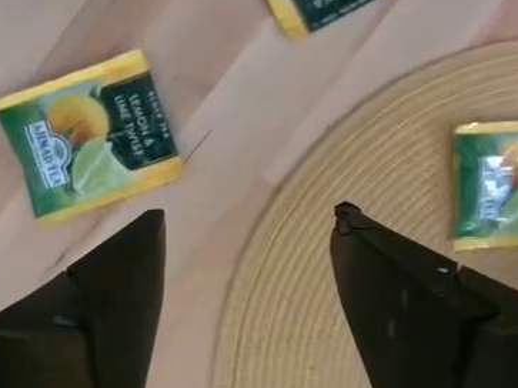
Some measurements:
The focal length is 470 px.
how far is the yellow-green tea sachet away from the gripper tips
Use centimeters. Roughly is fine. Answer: roughly 14 cm
